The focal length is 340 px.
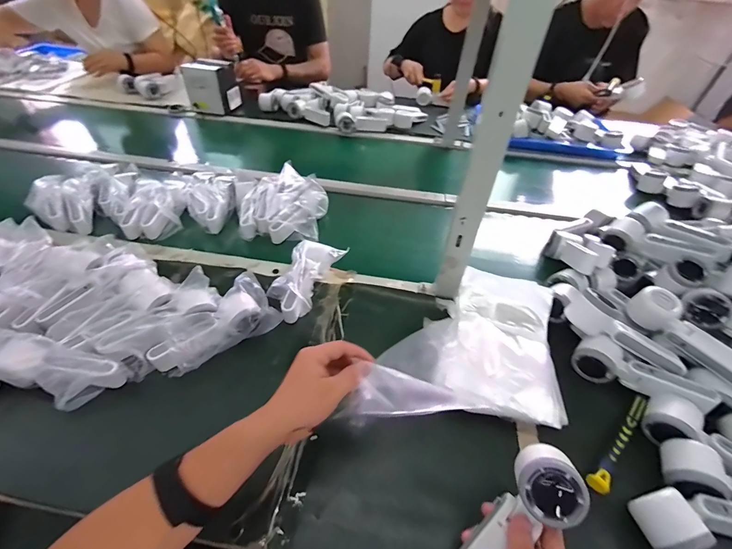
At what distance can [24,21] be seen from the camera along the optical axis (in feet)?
4.347

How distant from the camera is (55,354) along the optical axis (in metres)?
0.477

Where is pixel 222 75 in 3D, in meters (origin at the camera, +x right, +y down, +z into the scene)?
(-0.480, -0.666, 1.150)

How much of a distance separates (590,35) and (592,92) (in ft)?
1.111

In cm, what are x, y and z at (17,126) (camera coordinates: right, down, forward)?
(-137.7, -58.4, 135.4)

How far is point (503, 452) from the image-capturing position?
0.446 metres

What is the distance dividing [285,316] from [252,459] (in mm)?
268

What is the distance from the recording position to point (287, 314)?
588mm

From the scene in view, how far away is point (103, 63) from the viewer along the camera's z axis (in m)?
1.328

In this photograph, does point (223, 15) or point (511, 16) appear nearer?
point (511, 16)

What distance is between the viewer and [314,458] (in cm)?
44.2

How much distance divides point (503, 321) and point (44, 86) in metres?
1.910

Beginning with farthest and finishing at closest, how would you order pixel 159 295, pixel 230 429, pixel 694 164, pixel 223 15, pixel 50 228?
pixel 223 15, pixel 694 164, pixel 50 228, pixel 159 295, pixel 230 429

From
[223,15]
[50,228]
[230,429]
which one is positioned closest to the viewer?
[230,429]

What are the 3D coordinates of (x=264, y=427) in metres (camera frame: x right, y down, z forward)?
(-0.104, 0.156, 0.350)

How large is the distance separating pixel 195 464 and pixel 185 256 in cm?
47.4

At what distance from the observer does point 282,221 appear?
0.728 meters

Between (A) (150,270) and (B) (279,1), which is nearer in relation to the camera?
(A) (150,270)

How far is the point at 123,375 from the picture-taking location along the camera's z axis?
1.615 feet

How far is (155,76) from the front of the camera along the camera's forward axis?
1.327 m

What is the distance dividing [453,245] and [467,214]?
58 mm

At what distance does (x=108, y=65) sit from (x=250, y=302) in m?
1.439
